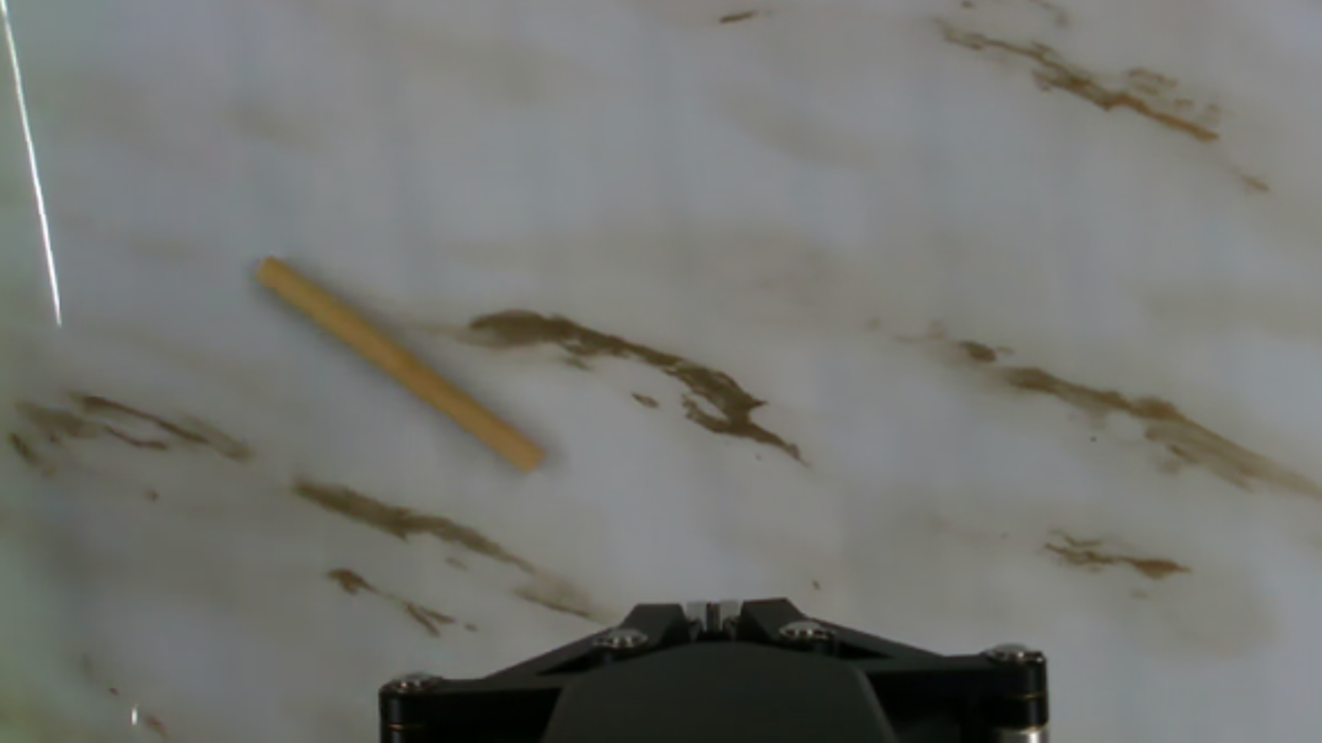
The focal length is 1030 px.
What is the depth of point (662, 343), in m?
0.316
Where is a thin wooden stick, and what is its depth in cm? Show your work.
Pixel: (338, 320)
Opposite edges: (260, 263), (538, 463)
Size in the image = √((538 − 260)² + (463 − 263)²) = 342 px
Physical size ≈ 10.2 cm
Distance from the camera = focal length × physical size / size in the image = 1030 × 10.2 / 342 = 30.7 cm
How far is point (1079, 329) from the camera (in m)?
0.316
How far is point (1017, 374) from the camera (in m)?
0.318
